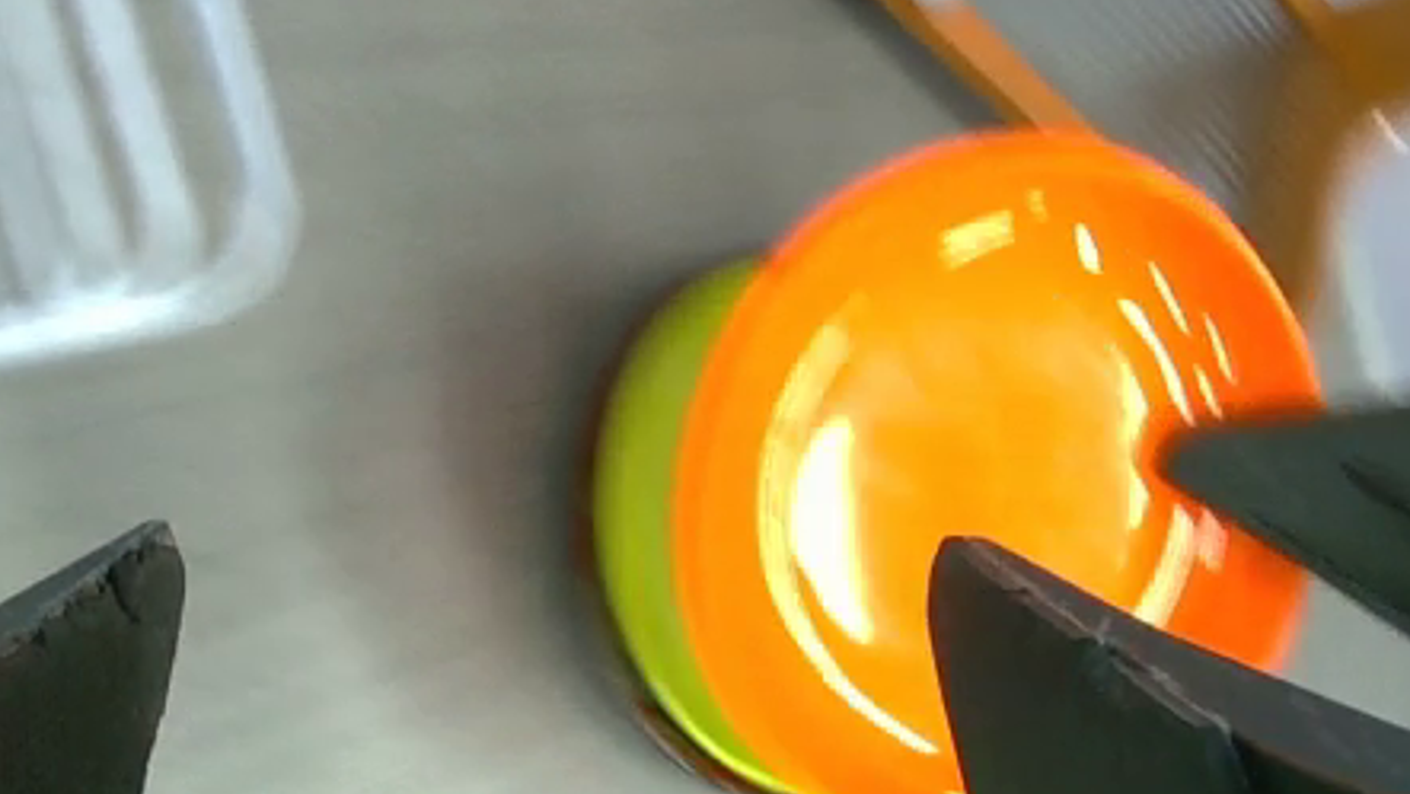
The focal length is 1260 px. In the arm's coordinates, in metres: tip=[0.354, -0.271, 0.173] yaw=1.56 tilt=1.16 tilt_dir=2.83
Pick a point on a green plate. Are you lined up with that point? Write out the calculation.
Green plate: at (668, 355)
Going straight down, the gripper lands at: (167, 605)
Gap right in the picture: about 0.109 m
Gap up in the picture: about 0.064 m
Picture right, in the arm's axes = (cos(yaw), sin(yaw)) = (cos(1.56), sin(1.56)) = (0.011, 1.000)
Picture up, in the arm's axes = (-sin(yaw), cos(yaw)) = (-1.000, 0.011)
Move = gap right * picture right + gap up * picture up = 0.109 * (0.011, 1.000) + 0.064 * (-1.000, 0.011) = (-0.063, 0.110) m
Goal = tip + move = (0.354, -0.271) + (-0.063, 0.110) = (0.291, -0.161) m
Length of the move = sqrt((-0.063)^2 + 0.110^2) = 0.127 m
Lined up (within 0.02 m)? 0.127 >= 0.02, so no
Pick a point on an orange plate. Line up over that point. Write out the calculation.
Orange plate: at (964, 355)
Going straight down, the gripper lands at: (167, 605)
Gap right in the picture: about 0.133 m
Gap up in the picture: about 0.052 m
Picture right, in the arm's axes = (cos(yaw), sin(yaw)) = (cos(1.56), sin(1.56)) = (0.011, 1.000)
Picture up, in the arm's axes = (-sin(yaw), cos(yaw)) = (-1.000, 0.011)
Move = gap right * picture right + gap up * picture up = 0.133 * (0.011, 1.000) + 0.052 * (-1.000, 0.011) = (-0.051, 0.134) m
Goal = tip + move = (0.354, -0.271) + (-0.051, 0.134) = (0.303, -0.137) m
Length of the move = sqrt((-0.051)^2 + 0.134^2) = 0.143 m
Lined up to begin with (within 0.02 m)? 0.143 >= 0.02, so no
